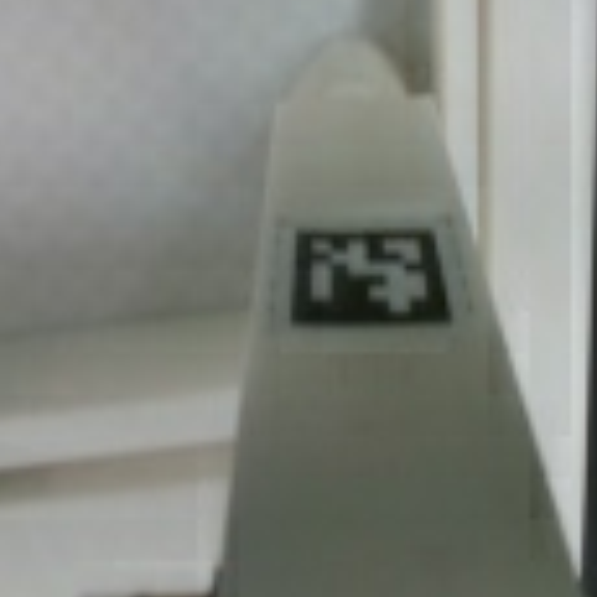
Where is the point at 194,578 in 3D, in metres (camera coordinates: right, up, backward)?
(-0.022, -0.034, -0.181)

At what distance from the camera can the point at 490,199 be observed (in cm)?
16.2

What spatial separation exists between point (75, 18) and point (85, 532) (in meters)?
0.063

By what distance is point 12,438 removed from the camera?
18.0 cm

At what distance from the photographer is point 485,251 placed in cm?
16.5

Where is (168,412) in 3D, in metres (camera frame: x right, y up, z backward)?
(-0.028, -0.014, -0.178)

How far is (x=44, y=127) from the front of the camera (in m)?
0.188

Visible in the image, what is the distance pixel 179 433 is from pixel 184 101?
4.2cm

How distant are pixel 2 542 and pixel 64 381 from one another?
23 mm

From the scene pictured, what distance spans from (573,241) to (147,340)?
96 millimetres

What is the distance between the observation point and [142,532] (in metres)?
0.180

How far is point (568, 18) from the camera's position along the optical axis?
154 mm

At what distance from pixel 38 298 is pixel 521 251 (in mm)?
111

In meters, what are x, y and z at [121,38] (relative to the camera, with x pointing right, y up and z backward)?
(-0.039, 0.033, -0.183)

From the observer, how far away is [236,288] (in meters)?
0.195

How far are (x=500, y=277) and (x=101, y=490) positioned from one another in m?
0.089

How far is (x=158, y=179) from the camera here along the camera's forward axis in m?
0.190

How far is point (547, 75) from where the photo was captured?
6.16 inches
